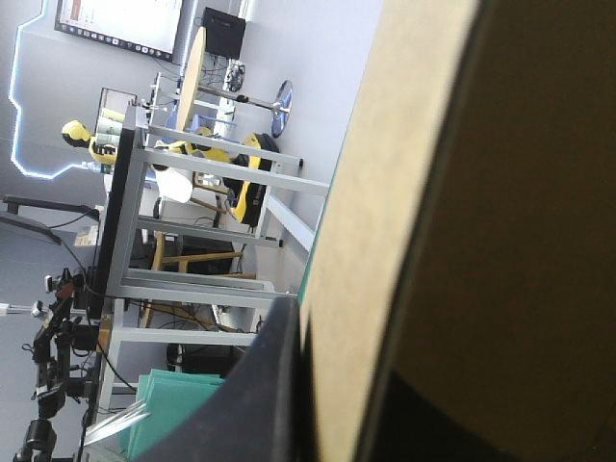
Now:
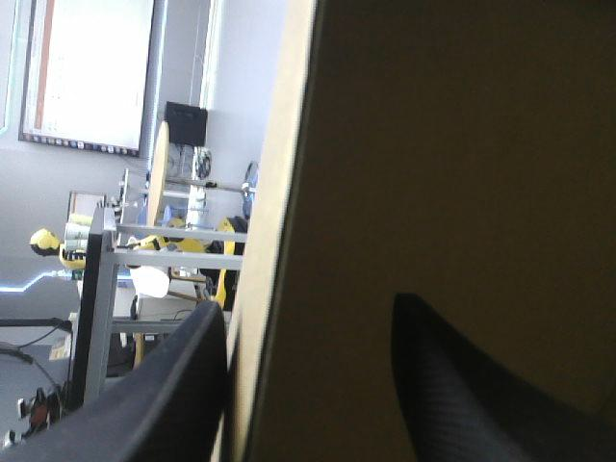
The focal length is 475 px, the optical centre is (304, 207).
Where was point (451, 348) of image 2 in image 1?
on the gripper
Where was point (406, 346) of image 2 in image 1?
on the gripper
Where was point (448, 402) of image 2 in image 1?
on the gripper
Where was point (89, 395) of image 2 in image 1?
[112, 282]
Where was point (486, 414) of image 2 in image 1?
on the gripper
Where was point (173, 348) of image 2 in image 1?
on the gripper
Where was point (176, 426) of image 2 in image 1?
on the gripper
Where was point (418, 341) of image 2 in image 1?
on the gripper
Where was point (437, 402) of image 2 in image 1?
on the gripper
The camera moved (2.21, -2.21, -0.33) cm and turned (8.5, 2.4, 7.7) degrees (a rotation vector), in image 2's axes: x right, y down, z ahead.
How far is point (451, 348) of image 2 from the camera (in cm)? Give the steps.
Match in image 1: it moves with the camera, so can't triangulate
Depth ≈ 8.9 cm
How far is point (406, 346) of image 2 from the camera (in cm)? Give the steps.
Match in image 1: it moves with the camera, so can't triangulate
Depth ≈ 10.4 cm
